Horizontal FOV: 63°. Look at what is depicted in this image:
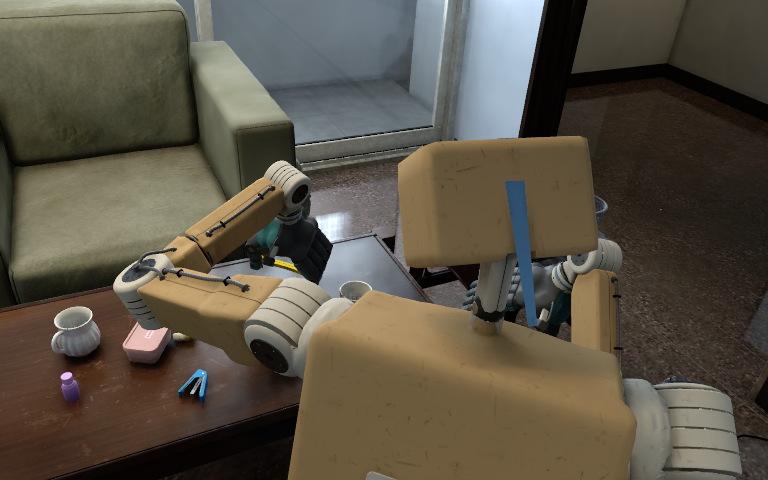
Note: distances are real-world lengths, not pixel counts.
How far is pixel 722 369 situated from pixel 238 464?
151.3 centimetres

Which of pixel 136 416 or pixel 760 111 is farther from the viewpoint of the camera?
pixel 760 111

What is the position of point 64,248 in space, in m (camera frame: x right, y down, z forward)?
(-0.861, 0.023, 1.685)

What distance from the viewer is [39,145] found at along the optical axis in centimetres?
201.5

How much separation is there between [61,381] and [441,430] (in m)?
0.941

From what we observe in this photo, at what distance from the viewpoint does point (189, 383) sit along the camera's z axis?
123.5cm

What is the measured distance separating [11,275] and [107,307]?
15.29 inches

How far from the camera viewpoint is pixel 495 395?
0.596m

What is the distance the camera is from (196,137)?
2.249 metres

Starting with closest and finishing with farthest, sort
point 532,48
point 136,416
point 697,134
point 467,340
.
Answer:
point 467,340
point 136,416
point 532,48
point 697,134

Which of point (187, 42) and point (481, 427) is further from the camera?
point (187, 42)

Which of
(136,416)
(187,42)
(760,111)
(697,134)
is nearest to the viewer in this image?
(136,416)

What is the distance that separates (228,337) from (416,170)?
370mm

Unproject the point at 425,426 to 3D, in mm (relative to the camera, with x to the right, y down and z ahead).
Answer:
(41, 186, 622)

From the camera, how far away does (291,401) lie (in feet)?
4.053

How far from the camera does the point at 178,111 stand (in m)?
2.150

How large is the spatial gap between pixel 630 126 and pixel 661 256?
1.394m

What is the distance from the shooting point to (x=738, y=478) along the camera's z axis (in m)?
1.651

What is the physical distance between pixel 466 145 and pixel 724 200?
2800 mm

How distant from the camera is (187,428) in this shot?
116.6 cm

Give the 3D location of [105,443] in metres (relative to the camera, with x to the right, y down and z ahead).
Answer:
(-0.502, 0.367, 1.128)

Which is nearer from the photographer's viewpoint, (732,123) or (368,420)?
(368,420)

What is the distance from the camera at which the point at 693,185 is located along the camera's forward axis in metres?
3.071
